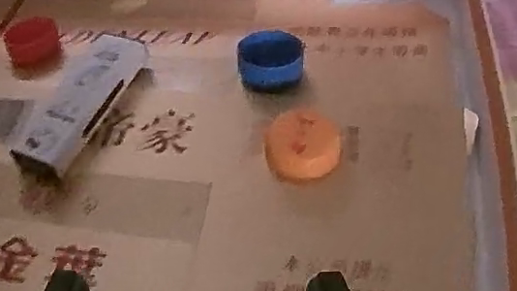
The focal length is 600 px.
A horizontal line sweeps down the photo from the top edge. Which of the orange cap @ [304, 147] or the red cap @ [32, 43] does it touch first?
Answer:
The red cap
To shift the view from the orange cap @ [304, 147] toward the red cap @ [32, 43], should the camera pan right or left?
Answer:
Left
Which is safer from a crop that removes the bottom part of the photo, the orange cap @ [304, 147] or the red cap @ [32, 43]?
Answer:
The red cap
